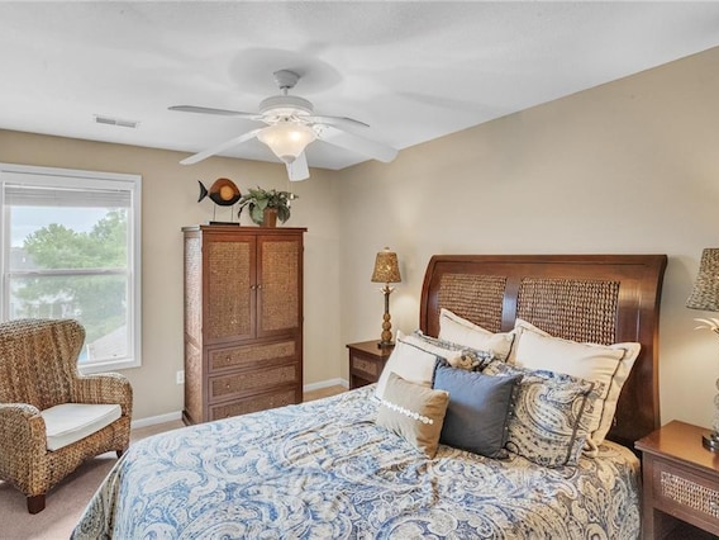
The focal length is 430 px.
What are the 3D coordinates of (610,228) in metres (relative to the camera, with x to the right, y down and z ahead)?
(1.44, -0.24, 2.48)

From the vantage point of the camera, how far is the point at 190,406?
3.80 metres

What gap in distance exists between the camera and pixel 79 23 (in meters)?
1.75

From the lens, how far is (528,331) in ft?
8.13

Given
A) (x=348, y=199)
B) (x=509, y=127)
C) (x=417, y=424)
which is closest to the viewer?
(x=417, y=424)

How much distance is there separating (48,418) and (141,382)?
103cm

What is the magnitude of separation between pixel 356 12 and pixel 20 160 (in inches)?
117

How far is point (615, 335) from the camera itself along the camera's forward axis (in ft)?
7.63

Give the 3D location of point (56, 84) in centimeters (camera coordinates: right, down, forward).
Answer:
(-170, -104, 235)

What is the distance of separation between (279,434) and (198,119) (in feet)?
7.23

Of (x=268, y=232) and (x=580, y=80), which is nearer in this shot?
(x=580, y=80)

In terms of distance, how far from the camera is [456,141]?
338 cm

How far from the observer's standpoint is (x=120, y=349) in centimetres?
367

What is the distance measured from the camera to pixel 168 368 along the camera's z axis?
3.88 metres

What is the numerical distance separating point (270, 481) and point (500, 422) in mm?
1046

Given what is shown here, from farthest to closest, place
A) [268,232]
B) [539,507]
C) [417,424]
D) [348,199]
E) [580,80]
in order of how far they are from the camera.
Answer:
[348,199] > [268,232] > [580,80] > [417,424] > [539,507]

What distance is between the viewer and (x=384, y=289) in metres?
3.91

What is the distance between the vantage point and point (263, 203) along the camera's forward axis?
3826mm

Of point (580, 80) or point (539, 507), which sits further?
point (580, 80)

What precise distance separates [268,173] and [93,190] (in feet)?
5.23

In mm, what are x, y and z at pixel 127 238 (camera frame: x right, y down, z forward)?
(-2027, -271, 3665)

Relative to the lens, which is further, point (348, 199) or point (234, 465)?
point (348, 199)

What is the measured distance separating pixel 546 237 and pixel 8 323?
3.67 metres
